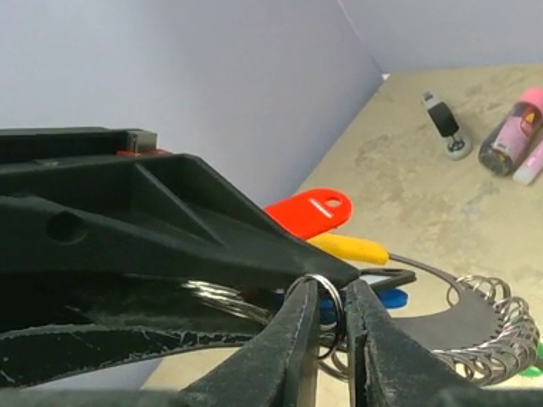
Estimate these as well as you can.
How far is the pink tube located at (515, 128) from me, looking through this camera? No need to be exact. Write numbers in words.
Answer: sixty-seven centimetres
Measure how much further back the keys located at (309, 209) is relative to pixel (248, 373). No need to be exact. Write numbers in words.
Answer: eleven centimetres
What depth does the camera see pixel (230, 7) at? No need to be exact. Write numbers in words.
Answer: eighty-nine centimetres
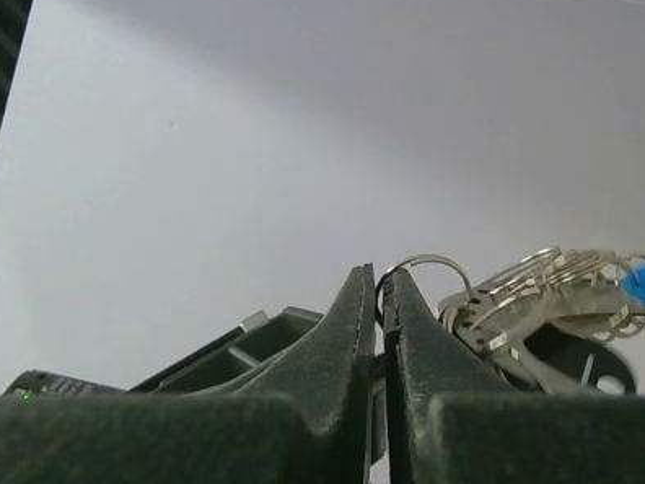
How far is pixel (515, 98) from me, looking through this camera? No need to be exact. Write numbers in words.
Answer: eighty-four centimetres
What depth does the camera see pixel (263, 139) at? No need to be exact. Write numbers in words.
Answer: eighty-four centimetres
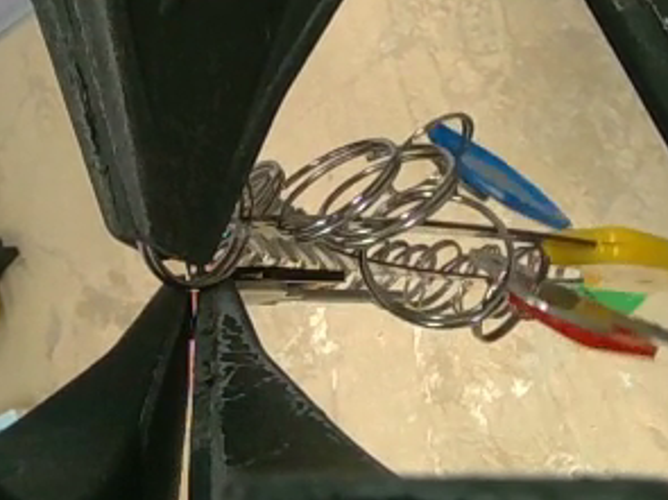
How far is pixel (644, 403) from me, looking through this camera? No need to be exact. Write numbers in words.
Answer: forty-seven centimetres
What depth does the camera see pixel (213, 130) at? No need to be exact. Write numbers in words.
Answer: twelve centimetres
